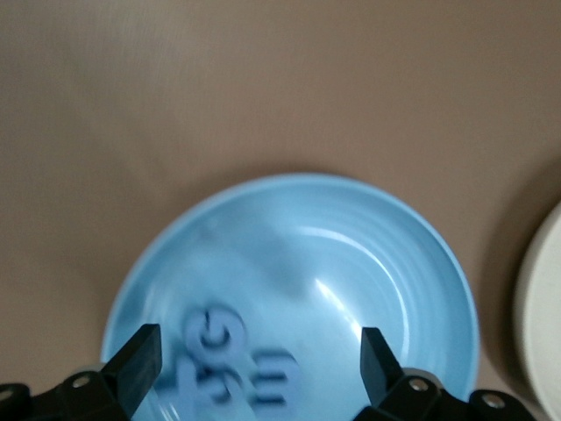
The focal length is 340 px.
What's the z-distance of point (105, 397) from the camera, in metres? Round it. about 0.10 metres
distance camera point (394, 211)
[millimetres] about 179 millimetres
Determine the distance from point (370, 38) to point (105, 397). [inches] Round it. about 8 inches
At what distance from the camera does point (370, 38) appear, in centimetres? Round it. about 19 centimetres
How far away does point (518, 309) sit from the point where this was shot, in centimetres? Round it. about 20 centimetres
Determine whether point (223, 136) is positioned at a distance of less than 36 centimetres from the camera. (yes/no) yes
